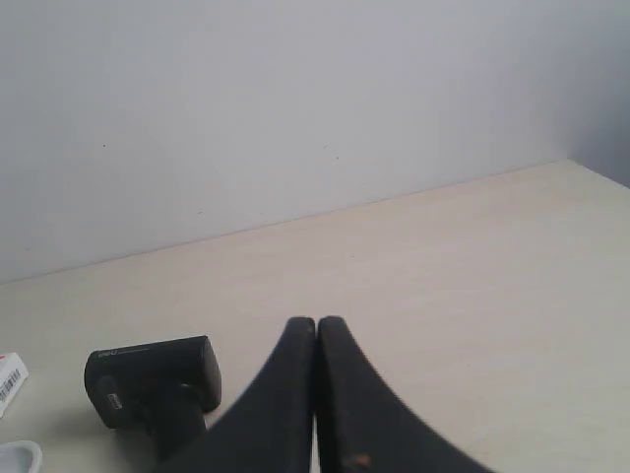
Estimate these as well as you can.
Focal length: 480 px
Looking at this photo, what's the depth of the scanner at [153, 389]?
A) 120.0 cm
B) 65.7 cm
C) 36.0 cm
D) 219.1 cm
C) 36.0 cm
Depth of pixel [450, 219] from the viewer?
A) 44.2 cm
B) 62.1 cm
B) 62.1 cm
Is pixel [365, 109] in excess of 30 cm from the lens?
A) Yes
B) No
A) Yes
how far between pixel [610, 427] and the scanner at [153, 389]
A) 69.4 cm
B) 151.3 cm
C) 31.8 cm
C) 31.8 cm
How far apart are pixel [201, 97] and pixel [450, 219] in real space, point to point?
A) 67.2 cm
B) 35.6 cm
B) 35.6 cm
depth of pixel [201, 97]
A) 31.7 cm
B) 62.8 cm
B) 62.8 cm
